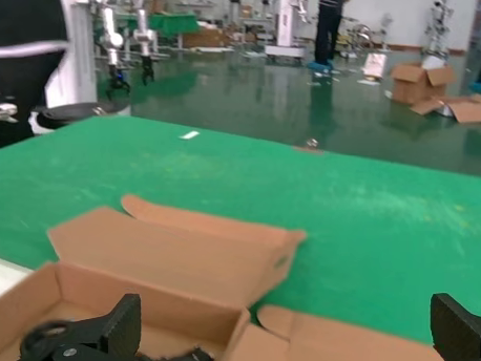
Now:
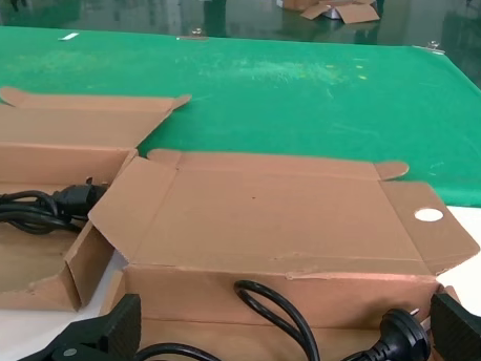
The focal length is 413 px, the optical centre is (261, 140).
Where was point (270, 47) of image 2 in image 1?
[389, 172]
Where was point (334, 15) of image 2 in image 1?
[447, 112]
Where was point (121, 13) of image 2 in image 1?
[232, 88]
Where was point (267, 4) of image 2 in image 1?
[375, 94]
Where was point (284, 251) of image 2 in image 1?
out of view
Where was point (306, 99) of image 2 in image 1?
[433, 253]
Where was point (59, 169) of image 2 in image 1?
[166, 313]
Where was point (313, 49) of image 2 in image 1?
[437, 181]
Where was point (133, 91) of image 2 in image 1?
[246, 214]
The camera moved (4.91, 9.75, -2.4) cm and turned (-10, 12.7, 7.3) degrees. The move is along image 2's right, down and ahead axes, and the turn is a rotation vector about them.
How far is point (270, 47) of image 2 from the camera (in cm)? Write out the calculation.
In image 1: (389, 172)
Lens distortion: small
Without the rotation = (389, 172) rotated by (10, -12.7, -7.3) degrees = (292, 90)
Shift in y = 90 - 47 = 43 px
Pixels from centre = 90 - 140 = -50 px
Depth = (focal length * move down - pixels from centre * move ahead) / shift = (413 * 9.75 - (-50) * (-2.4)) / 43 = (4026.75 - 120) / 43 = 3906.75 / 43 = 90.9 cm
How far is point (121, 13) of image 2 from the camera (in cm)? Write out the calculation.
In image 1: (232, 88)
Lens distortion: small
Without the rotation = (232, 88) rotated by (10, -12.7, -7.3) degrees = (122, 19)
Shift in y = 19 - 13 = 6 px, too small to triangulate
Estimated depth: about 391.8 cm
